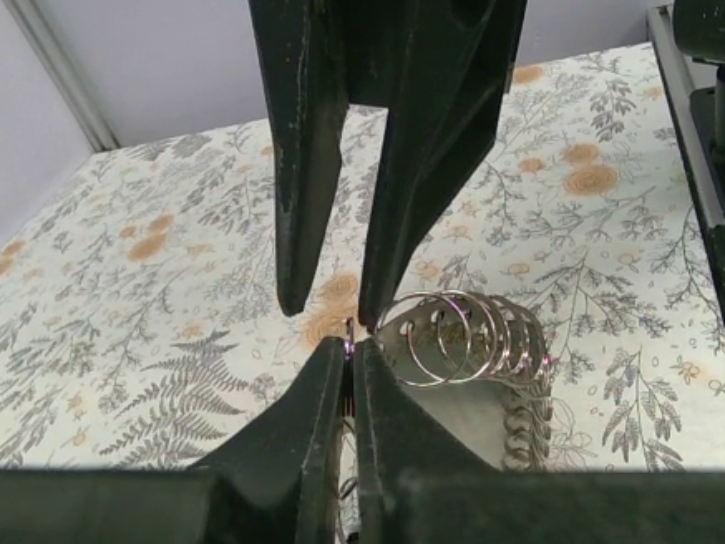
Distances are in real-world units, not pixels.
<question>Between the spot at (180, 392) and the spot at (37, 73), what's the distance?</question>
<answer>Straight line: 0.612 m.</answer>
<question>Between the spot at (130, 440) and the spot at (606, 377), what's the distance?</question>
<answer>Straight line: 0.295 m.</answer>
<question>Between the spot at (513, 80) and the spot at (340, 216), what's the distance?</question>
<answer>Straight line: 0.247 m.</answer>
<question>Compare the depth of the spot at (130, 440) and the spot at (606, 377). Which is farther?</question>
<answer>Farther: the spot at (130, 440)</answer>
<question>Distance from camera to the spot at (37, 73) minus distance to the spot at (180, 392): what is it?</question>
<answer>Roughly 0.405 m farther from the camera.</answer>
